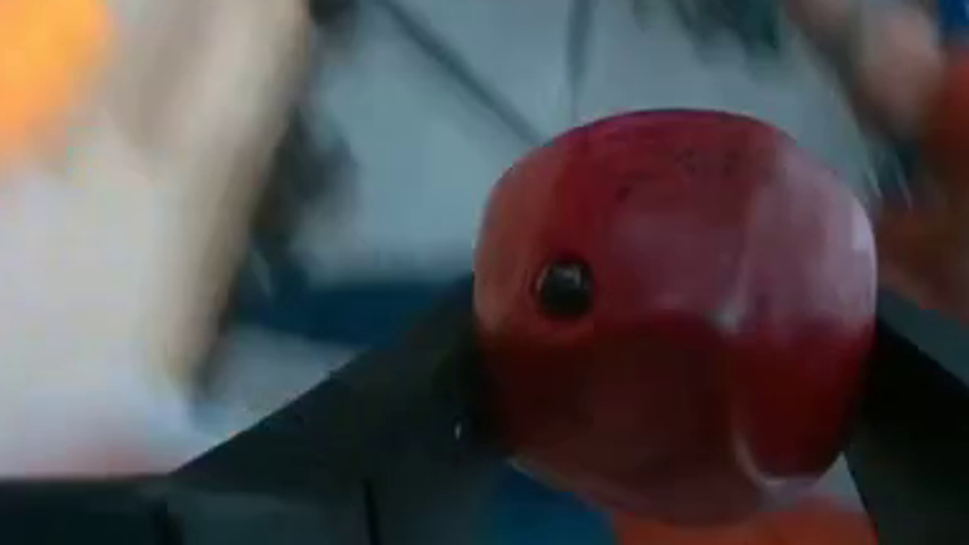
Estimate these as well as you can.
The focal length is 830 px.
How wide is the dark red round fruit, for grasping purposes? roughly 41 mm
